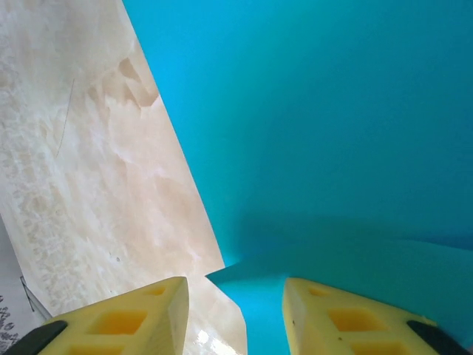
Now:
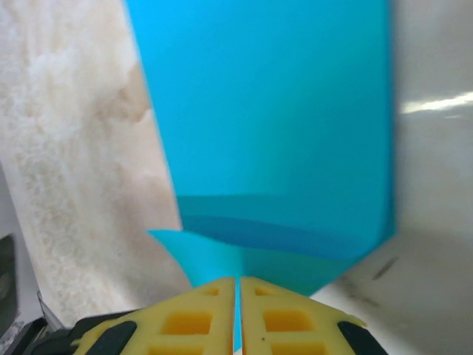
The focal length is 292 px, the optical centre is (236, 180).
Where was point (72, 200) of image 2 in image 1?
[58, 190]
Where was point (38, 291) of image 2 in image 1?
[21, 276]
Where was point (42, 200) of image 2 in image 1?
[22, 185]
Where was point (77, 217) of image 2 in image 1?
[65, 209]
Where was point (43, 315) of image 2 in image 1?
[28, 300]
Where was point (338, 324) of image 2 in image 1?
on the gripper
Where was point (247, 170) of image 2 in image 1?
[319, 189]
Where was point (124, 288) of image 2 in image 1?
hidden
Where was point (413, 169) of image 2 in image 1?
out of view
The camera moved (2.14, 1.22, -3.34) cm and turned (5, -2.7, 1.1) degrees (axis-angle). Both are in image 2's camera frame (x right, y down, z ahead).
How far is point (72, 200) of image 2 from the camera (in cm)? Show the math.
Same point in image 1: (58, 190)
Lens distortion: small
Without the rotation = (58, 190) rotated by (-5, 2.7, -1.1) degrees = (76, 218)
Disparity in y = 218 - 200 = 18 px
Pixels from centre = 218 - 180 = 38 px
Depth = (focal length * move down - pixels from centre * move ahead) / disparity = (292 * 1.22 - 38 * (-3.34)) / 18 = (356.24 - (-126.92)) / 18 = 483.16 / 18 = 26.8 cm
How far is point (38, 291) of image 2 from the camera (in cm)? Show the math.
Same point in image 1: (21, 276)
Lens distortion: small
Without the rotation = (21, 276) rotated by (-5, 2.7, -1.1) degrees = (37, 305)
Disparity in y = 305 - 291 = 14 px
Pixels from centre = 305 - 180 = 125 px
Depth = (focal length * move down - pixels from centre * move ahead) / disparity = (292 * 1.22 - 125 * (-3.34)) / 14 = (356.24 - (-417.5)) / 14 = 773.74 / 14 = 55.3 cm
